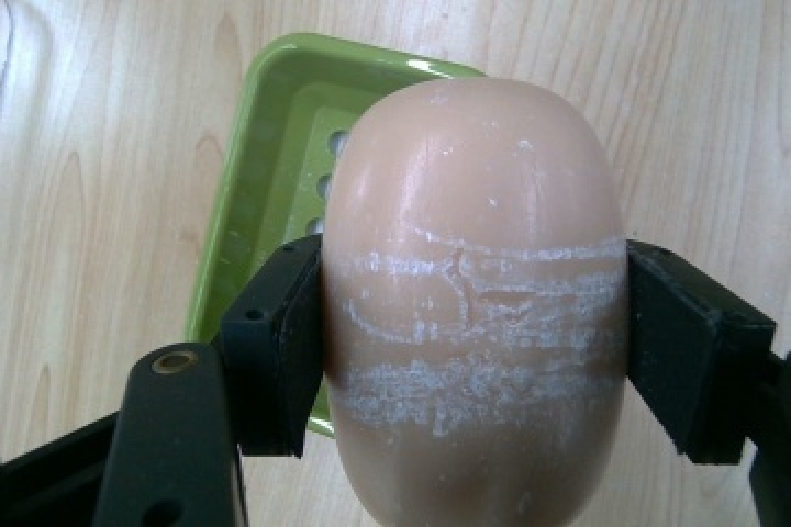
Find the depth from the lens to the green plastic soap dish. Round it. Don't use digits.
seventeen centimetres
